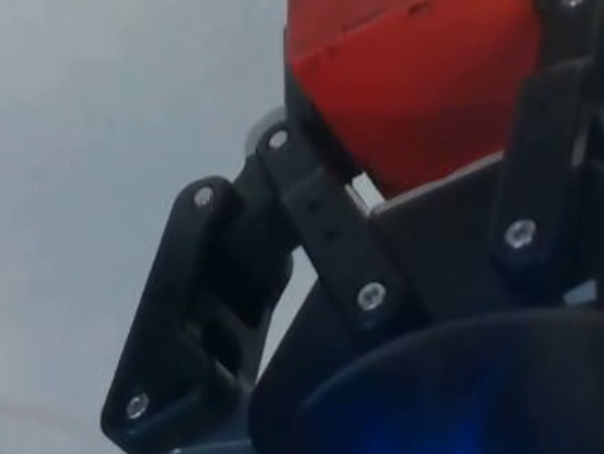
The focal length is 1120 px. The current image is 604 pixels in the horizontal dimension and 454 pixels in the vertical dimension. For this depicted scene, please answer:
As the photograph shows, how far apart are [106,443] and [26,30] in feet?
0.961

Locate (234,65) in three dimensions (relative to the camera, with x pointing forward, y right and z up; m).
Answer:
(0.476, -0.029, 0.069)

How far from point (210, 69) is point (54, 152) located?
0.093 meters

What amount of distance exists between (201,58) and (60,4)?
62 mm

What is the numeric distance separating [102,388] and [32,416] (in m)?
0.055

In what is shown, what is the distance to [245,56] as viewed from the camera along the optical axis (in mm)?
472

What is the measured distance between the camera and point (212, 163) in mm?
516

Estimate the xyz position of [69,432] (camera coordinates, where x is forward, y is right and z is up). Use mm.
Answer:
(673, -137, -121)

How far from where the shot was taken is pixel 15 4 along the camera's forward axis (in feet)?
1.524

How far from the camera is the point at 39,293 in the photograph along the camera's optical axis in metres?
0.590

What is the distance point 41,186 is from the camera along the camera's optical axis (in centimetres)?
53.6

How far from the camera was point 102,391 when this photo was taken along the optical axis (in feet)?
2.110

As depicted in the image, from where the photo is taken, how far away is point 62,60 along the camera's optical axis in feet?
1.585

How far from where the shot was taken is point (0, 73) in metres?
0.491

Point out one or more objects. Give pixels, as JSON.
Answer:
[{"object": "red cube", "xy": [415, 25]}]
